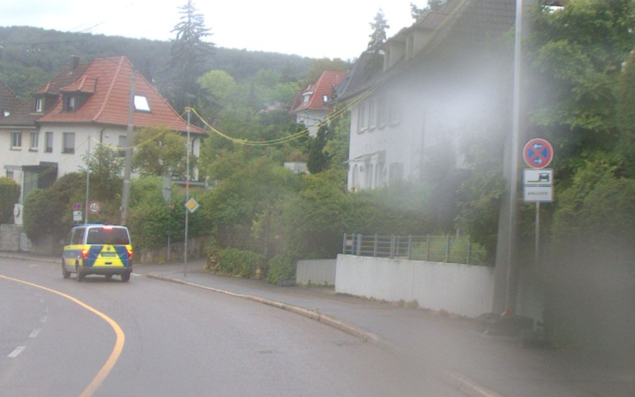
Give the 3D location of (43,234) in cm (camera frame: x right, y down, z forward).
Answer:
(-1668, 211, 6347)

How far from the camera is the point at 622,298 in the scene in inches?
521

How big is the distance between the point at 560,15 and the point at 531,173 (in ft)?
9.28

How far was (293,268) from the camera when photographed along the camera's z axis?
33396 mm

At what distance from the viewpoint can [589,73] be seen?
1604 centimetres

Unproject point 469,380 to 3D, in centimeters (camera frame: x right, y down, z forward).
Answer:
(162, 186, 1091)

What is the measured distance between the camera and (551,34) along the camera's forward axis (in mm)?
16601

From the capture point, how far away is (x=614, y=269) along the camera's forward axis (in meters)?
13.4

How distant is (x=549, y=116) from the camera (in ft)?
50.4

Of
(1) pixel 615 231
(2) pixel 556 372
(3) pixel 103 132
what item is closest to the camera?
(2) pixel 556 372

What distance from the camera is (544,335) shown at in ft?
47.5

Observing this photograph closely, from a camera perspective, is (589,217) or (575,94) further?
(575,94)

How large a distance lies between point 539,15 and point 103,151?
4546 cm

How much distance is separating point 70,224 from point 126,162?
15.8 ft

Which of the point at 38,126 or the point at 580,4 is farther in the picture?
the point at 38,126

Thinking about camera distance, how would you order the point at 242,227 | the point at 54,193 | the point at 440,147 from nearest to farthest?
the point at 440,147, the point at 242,227, the point at 54,193

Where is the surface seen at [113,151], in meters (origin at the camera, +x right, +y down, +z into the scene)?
(-11.75, -2.54, 60.10)

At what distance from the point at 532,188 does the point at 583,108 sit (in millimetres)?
1733

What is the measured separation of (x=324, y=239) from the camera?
110 feet

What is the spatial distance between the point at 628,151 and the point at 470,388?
10.1 feet

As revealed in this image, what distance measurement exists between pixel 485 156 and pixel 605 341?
15.6 feet

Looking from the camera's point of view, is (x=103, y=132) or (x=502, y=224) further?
(x=103, y=132)

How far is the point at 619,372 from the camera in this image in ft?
37.3
